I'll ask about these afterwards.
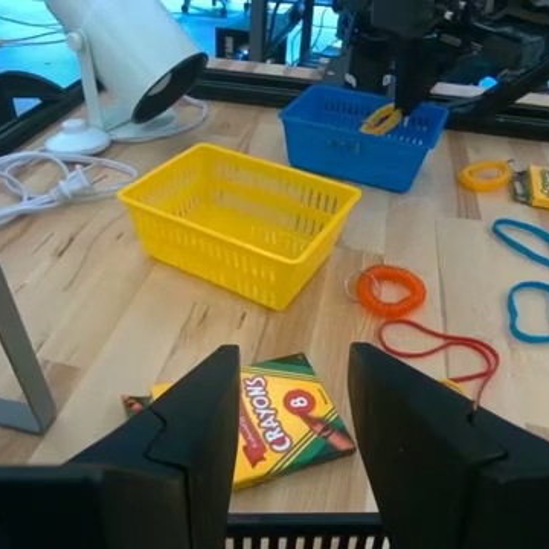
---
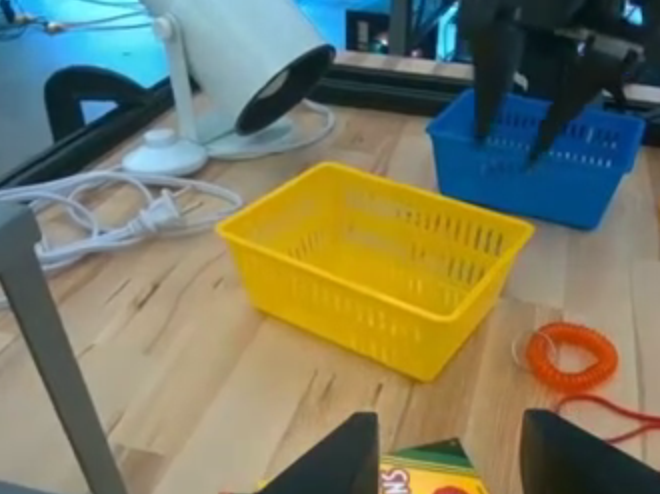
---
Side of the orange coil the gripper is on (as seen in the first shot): left
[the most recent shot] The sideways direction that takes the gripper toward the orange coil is right.
